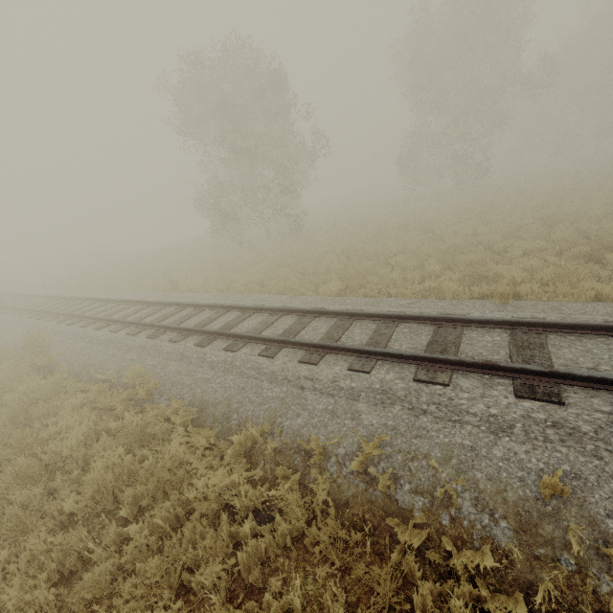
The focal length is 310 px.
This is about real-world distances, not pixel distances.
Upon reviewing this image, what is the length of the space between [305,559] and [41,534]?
10.8ft

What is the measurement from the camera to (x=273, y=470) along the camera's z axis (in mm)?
4566

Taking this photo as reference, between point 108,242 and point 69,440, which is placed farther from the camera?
point 108,242

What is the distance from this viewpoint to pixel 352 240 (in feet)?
53.9

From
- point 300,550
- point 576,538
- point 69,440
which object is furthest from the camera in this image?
point 69,440

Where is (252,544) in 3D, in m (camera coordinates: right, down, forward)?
(-0.62, 2.74, 3.52)

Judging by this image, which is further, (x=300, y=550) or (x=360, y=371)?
(x=360, y=371)

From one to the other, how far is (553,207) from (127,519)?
2045cm

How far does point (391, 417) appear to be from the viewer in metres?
4.61

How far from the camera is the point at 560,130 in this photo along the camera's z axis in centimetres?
3362

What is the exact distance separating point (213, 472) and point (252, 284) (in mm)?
8968

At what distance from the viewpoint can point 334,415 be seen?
4.87m

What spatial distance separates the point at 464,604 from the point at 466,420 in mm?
1985

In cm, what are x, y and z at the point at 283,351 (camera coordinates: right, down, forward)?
(-52, 100, 675)

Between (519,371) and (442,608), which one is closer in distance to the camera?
(442,608)

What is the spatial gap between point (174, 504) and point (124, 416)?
103 inches

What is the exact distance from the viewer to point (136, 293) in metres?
15.3

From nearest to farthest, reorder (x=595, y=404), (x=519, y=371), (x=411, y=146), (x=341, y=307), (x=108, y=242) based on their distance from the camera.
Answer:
(x=595, y=404)
(x=519, y=371)
(x=341, y=307)
(x=411, y=146)
(x=108, y=242)

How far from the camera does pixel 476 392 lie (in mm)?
4539

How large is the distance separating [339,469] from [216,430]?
7.66 ft

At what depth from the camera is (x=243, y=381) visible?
6.25 metres

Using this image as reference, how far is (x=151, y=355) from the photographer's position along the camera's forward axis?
8.20 metres

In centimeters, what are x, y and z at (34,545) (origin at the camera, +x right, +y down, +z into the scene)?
(-338, 296, 380)
